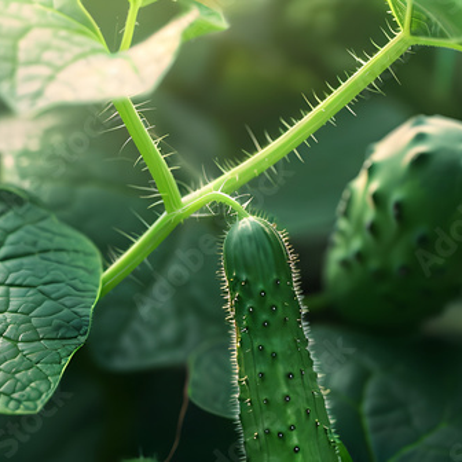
Estimate how far from the lens the spiky cucumber at pixel (418, 223) is. From the viewpoint of this photo, the spiky cucumber at pixel (418, 223) is 0.281 m away.
How far off is the cucumber stem at pixel (253, 161) from whoever took this picture? From the lens, the cucumber stem at pixel (253, 161) is about 0.245 m away.
